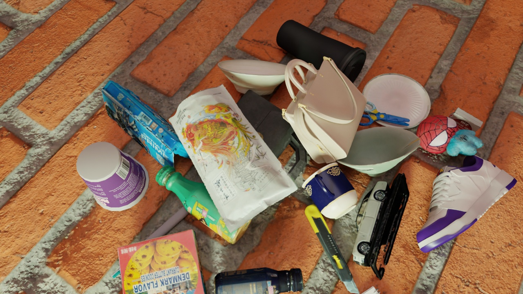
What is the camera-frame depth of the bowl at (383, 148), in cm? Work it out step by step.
Edge pixels: (337, 161), (419, 139)
Actual span across the line of sight ≈ 17.7 cm
Apparent span = √((419 - 337)² + (161 - 139)²) = 85 px
Focal length ≈ 370 px
Distance = focal length · actual span / apparent span = 370 · 17.7 / 85 = 77.0 cm
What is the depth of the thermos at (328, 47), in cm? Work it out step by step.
Edge pixels: (277, 33), (362, 68)
Actual span across the line of sight ≈ 22.1 cm
Apparent span = √((362 - 277)² + (68 - 33)²) = 92 px
Distance = focal length · actual span / apparent span = 370 · 22.1 / 92 = 88.9 cm
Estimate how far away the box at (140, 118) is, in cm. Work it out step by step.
Edge pixels: (107, 82), (188, 158)
Actual span across the line of sight ≈ 24.6 cm
Apparent span = √((188 - 107)² + (158 - 82)²) = 111 px
Distance = focal length · actual span / apparent span = 370 · 24.6 / 111 = 82.0 cm
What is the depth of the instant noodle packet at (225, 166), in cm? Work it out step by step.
Edge pixels: (188, 96), (263, 210)
Actual span across the line of sight ≈ 25.8 cm
Apparent span = √((263 - 188)² + (210 - 96)²) = 136 px
Distance = focal length · actual span / apparent span = 370 · 25.8 / 136 = 70.2 cm
